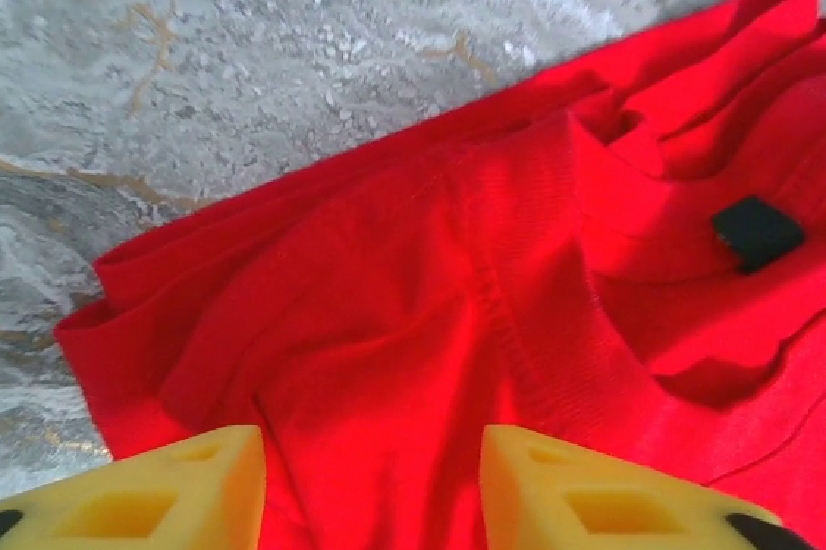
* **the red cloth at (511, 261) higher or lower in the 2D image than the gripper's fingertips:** Higher.
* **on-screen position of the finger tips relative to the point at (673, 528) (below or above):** Above.
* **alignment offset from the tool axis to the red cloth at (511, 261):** Right by 2.9 centimeters / up by 1.6 centimeters.
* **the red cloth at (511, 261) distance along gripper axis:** 3.8 centimeters.
